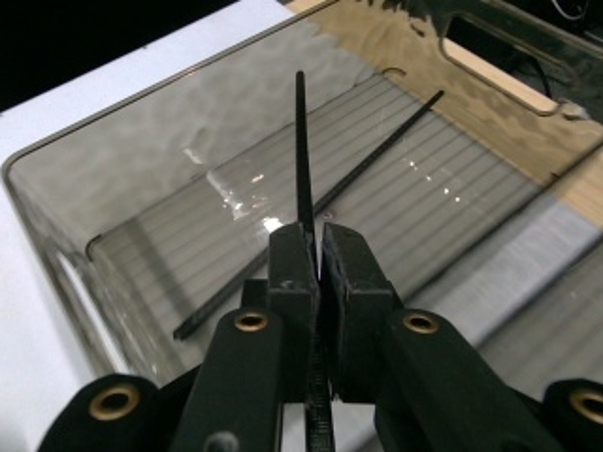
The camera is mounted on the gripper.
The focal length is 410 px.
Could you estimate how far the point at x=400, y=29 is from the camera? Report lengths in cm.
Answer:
Looks like 28.8 cm.
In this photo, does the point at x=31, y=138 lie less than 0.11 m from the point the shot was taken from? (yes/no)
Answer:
No
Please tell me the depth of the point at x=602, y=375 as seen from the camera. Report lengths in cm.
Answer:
Estimated at 19.8 cm.
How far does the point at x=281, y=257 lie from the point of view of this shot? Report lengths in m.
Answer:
The depth is 0.087 m.
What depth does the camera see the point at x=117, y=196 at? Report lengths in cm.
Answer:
Maybe 22.8 cm.
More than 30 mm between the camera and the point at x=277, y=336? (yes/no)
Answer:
Yes
